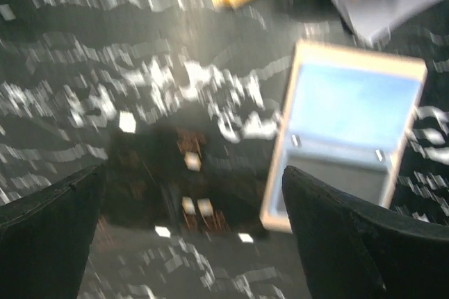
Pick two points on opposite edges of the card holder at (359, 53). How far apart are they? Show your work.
Real span ≈ 10.9 cm
Edge pixels: (279, 131), (401, 156)
Span in the image = √((401 − 279)² + (156 − 131)²) = 125 px
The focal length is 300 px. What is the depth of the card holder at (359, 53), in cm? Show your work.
Depth = focal length × real span / span in the image = 300 × 10.9 / 125 = 26.2 cm
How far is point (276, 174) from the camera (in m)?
0.258
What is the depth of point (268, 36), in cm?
24.8
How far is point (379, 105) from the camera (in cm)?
24.1
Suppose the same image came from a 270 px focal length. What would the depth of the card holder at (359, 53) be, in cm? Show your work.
Depth = focal length × real span / span in the image = 270 × 10.9 / 125 = 23.5 cm
